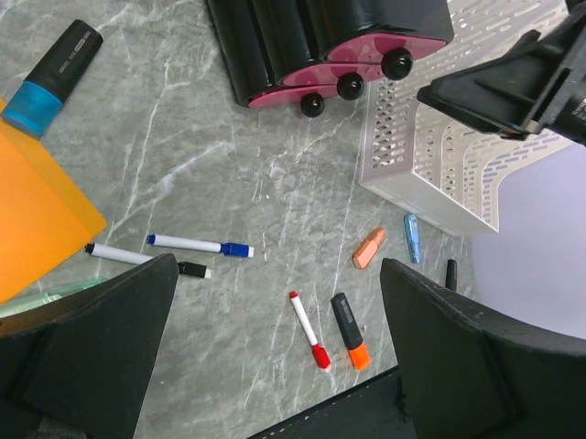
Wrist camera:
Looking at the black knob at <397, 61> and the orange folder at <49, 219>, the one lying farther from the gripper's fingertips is the black knob.
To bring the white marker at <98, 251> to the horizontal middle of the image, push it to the right.
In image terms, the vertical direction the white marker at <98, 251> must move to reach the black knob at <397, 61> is up.
